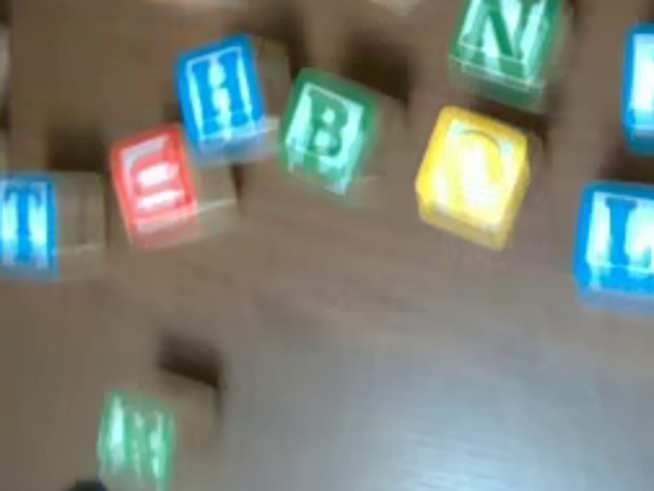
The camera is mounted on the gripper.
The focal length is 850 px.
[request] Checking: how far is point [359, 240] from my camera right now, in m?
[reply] About 0.310 m.
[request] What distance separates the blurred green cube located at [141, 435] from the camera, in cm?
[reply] About 32.2 cm.
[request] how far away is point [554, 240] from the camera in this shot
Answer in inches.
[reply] About 11.0 in.
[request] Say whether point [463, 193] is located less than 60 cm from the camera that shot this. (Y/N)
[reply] Y.
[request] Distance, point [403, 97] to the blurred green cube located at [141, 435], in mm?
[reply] About 157 mm.
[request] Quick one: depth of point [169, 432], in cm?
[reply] About 32.2 cm.
